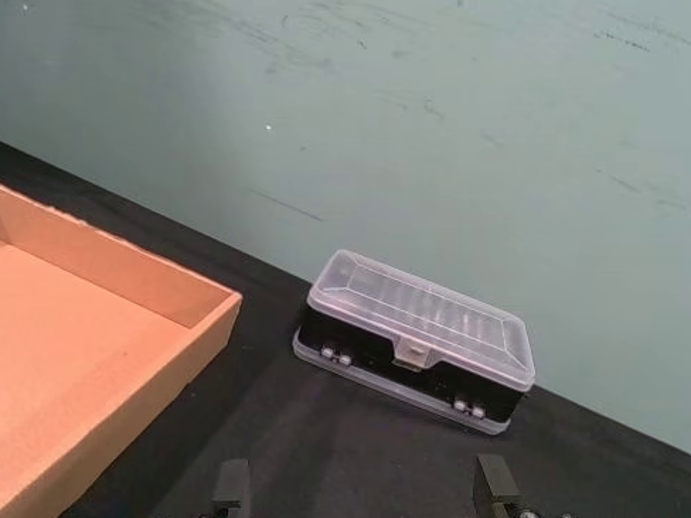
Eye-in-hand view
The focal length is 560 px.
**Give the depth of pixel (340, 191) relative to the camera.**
72.9 cm

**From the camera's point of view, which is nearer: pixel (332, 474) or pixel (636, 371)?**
pixel (332, 474)

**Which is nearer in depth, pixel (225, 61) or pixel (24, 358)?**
pixel (24, 358)

